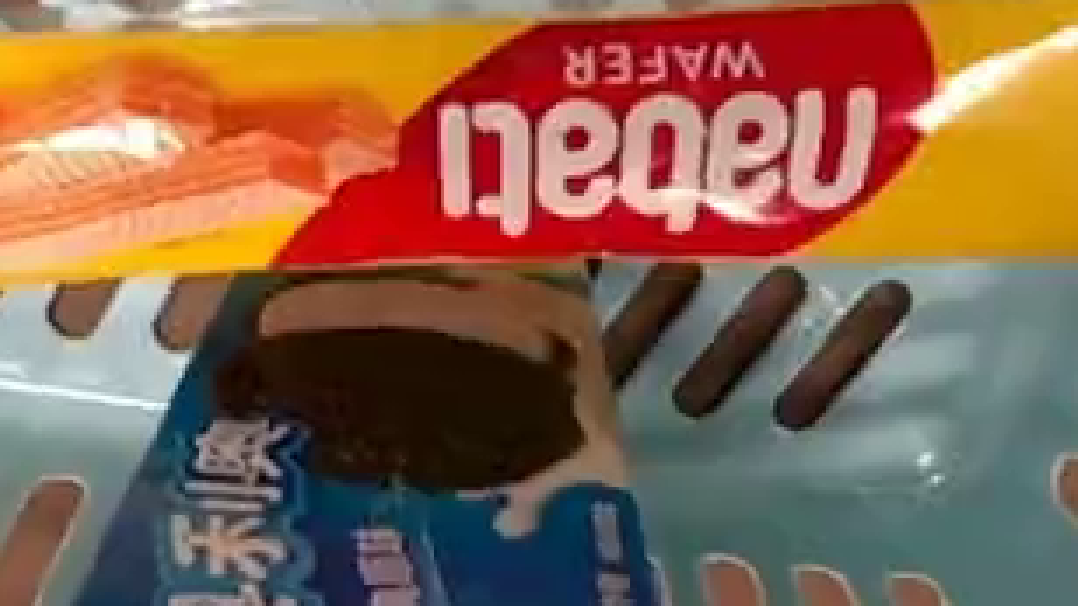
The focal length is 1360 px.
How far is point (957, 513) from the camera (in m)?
0.29
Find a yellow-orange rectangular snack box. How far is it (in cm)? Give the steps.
Position in the image: (827, 120)
Edges: (344, 23), (353, 264)
Span in the image = √((353 - 344)² + (264 - 23)²) = 241 px
Actual span ≈ 3.0 cm
Distance = focal length × actual span / span in the image = 1360 × 3.0 / 241 = 16.9 cm
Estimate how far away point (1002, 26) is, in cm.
16.4
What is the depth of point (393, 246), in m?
0.17
